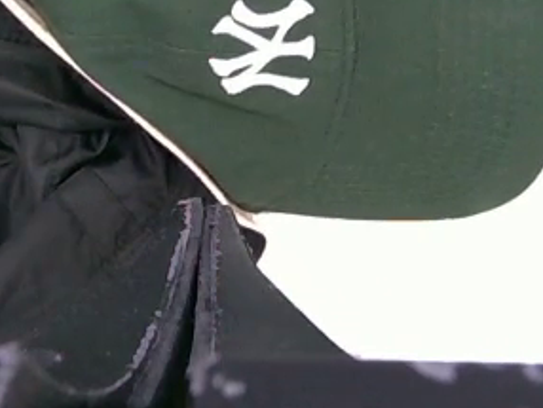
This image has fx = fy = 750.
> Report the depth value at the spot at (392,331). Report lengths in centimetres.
37.8 centimetres
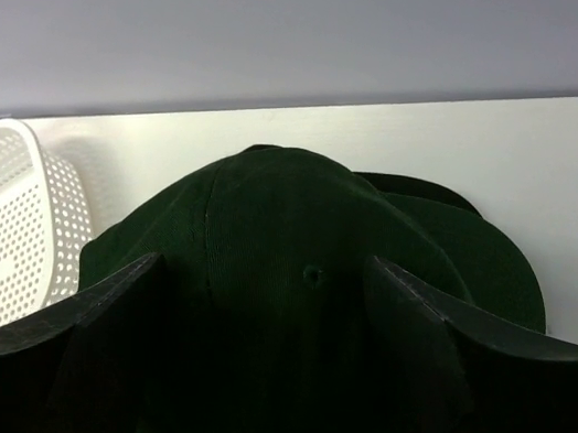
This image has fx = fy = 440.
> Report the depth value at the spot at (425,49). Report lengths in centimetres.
30.5 centimetres
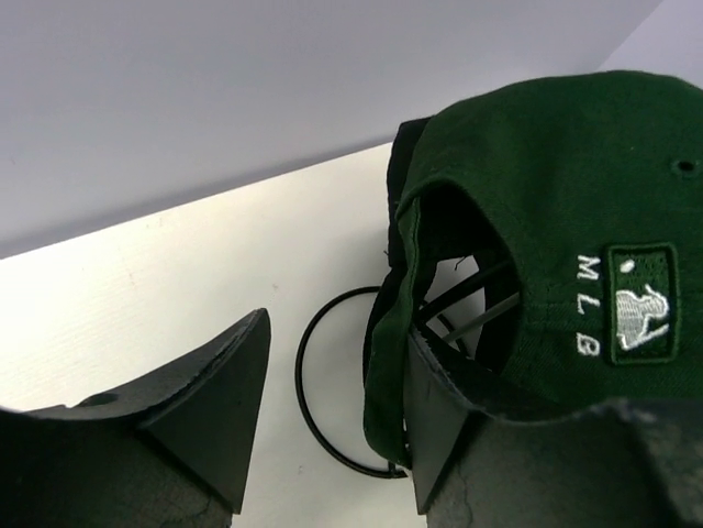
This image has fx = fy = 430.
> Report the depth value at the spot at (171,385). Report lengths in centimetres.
8.2 centimetres
